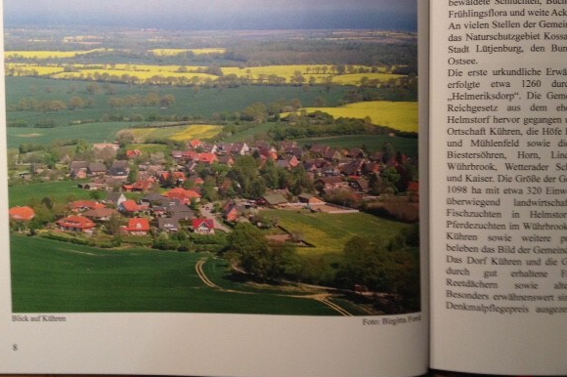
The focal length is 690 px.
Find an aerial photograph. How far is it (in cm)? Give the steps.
Location: (213, 133)
Endpoints: (8, 139), (415, 130)
Size in pixels = √((415 - 8)² + (139 - 130)²) = 407 px
Physical size ≈ 17.3 cm
Distance = focal length × physical size / size in pixels = 690 × 17.3 / 407 = 29.3 cm
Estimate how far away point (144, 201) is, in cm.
29.8
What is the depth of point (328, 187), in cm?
29.0
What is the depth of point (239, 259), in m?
0.294
